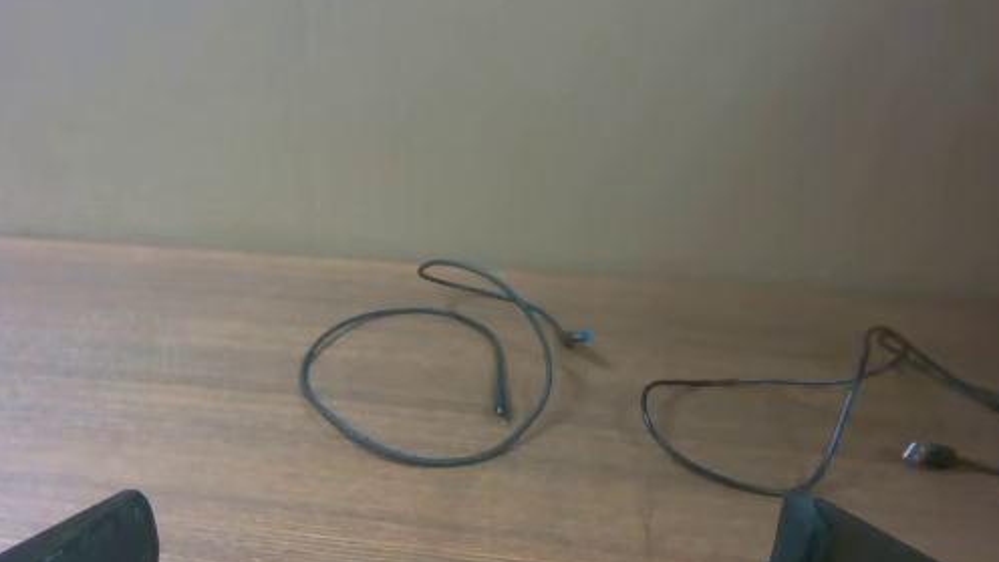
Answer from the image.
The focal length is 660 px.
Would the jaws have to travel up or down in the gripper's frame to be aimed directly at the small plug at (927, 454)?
down
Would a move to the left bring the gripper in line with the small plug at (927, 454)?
nope
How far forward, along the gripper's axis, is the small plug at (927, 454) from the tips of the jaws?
0.246 m
